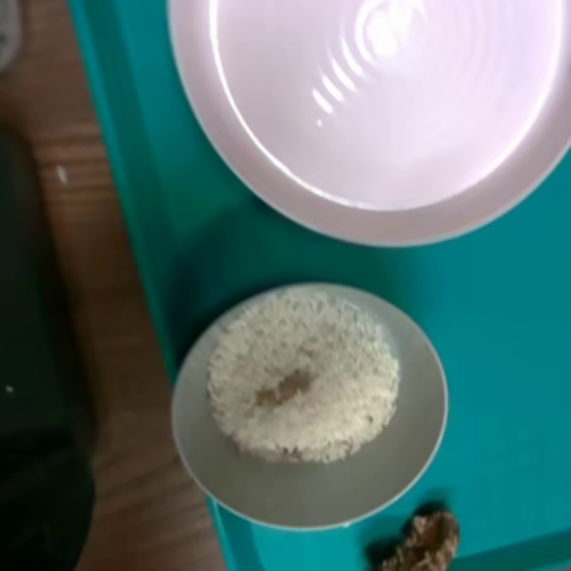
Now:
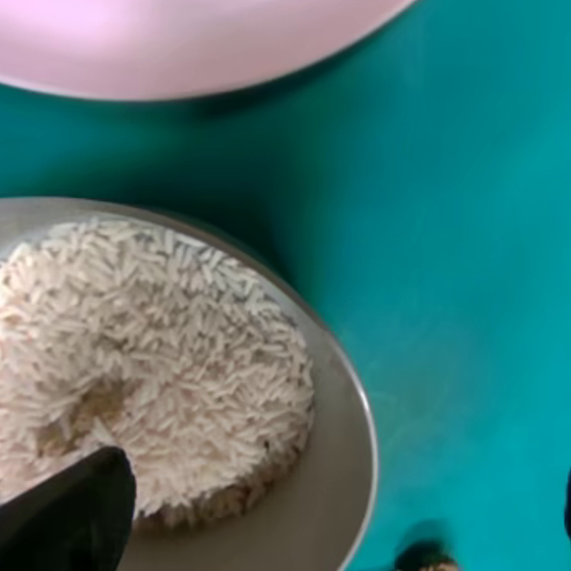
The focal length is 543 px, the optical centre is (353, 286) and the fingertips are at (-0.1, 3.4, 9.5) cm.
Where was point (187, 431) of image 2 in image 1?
[335, 405]
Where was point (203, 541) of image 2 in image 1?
[325, 469]
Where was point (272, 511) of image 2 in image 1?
[361, 459]
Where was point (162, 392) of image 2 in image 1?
[328, 381]
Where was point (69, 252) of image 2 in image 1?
[294, 302]
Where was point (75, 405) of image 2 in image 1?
[281, 382]
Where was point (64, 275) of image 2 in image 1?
[289, 313]
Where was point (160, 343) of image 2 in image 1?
[330, 356]
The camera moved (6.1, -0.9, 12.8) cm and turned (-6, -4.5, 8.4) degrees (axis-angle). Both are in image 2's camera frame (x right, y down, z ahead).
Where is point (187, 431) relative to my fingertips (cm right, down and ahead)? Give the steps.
In image 1: (335, 405)
Lens distortion: small
Corrected for the turn = (335, 405) rotated by (6, 4.5, -8.4) degrees = (391, 345)
Shift in x = 391 - 187 = 204 px
Pixels from centre = 391 - 353 = 38 px
Depth = (focal length * move right - pixels from centre * move ahead) / shift = (543 * 6.1 - 38 * 12.8) / 204 = (3312.3 - 486.4) / 204 = 2825.9 / 204 = 13.9 cm
Right of the camera = (x - centre x) * depth / focal length = (187 - 353) * 13.9 / 543 = -4.2 cm
Down from the camera = (y - centre y) * depth / focal length = (431 - 286) * 13.9 / 543 = 3.7 cm
From the fingertips = (right, down, depth) - fingertips = (-4.2, 3.7, 13.9) - (-0.1, 3.4, 9.5) = (-4.1, 0.3, 4.4) cm
Between the fingers? no
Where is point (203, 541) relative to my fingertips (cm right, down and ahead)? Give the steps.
In image 1: (325, 469)
Lens distortion: small
Corrected for the turn = (325, 469) rotated by (6, 4.5, -8.4) degrees = (390, 407)
Shift in x = 390 - 203 = 187 px
Pixels from centre = 390 - 353 = 37 px
Depth = (focal length * move right - pixels from centre * move ahead) / shift = (543 * 6.1 - 37 * 12.8) / 187 = (3312.3 - 473.6) / 187 = 2838.7 / 187 = 15.2 cm
Right of the camera = (x - centre x) * depth / focal length = (203 - 353) * 15.2 / 543 = -4.2 cm
Down from the camera = (y - centre y) * depth / focal length = (541 - 286) * 15.2 / 543 = 7.1 cm
From the fingertips = (right, down, depth) - fingertips = (-4.2, 7.1, 15.2) - (-0.1, 3.4, 9.5) = (-4.1, 3.7, 5.7) cm
Between the fingers? no
